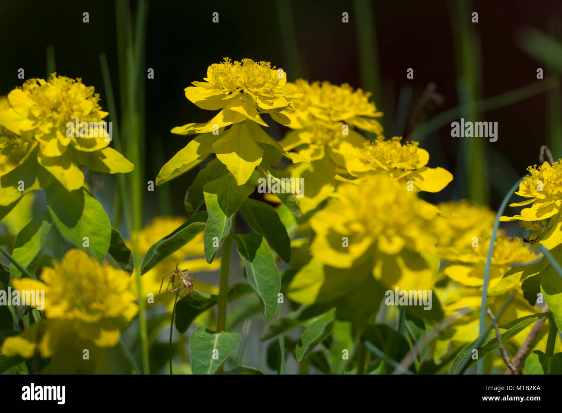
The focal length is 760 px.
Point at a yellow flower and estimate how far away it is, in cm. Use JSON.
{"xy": [370, 240], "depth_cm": 31.7}
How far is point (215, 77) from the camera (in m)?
0.333
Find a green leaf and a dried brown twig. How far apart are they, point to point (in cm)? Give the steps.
Green leaf: pixel (493, 340), depth ~ 32.5 cm
Dried brown twig: pixel (501, 345), depth ~ 31.5 cm
Difference across the image ~ 0.1 cm
Depth difference = 32.5 - 31.5 = 1.0 cm
Straight-line distance = sqrt(difference across the image**2 + depth difference**2) = sqrt(0.1**2 + 1.0**2) = 1.0 cm
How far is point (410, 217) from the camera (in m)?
0.316
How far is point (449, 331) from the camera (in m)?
0.367
